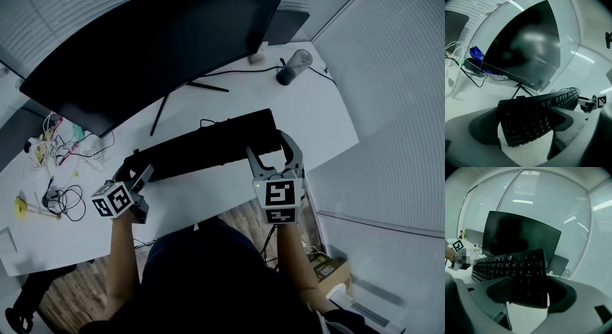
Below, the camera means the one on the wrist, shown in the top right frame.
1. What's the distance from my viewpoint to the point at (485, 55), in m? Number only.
0.093
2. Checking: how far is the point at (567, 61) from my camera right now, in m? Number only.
0.806
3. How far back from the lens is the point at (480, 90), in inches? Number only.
5.9
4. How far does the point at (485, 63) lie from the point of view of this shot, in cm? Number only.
10.5
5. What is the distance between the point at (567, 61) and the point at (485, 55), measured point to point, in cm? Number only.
120.3
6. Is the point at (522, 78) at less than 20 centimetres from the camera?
no
